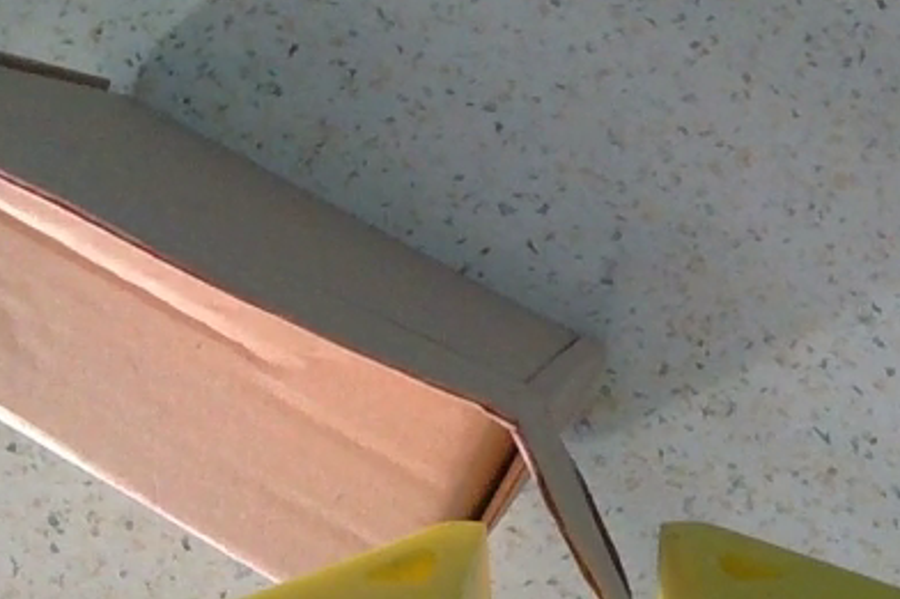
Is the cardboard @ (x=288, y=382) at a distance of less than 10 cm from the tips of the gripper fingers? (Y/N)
Y
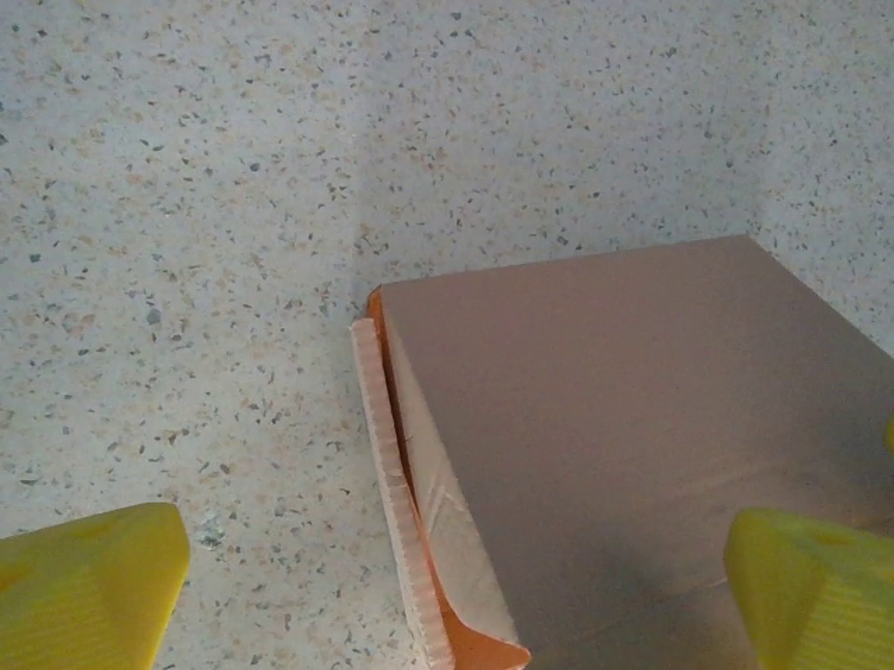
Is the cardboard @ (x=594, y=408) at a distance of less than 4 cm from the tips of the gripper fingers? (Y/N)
N
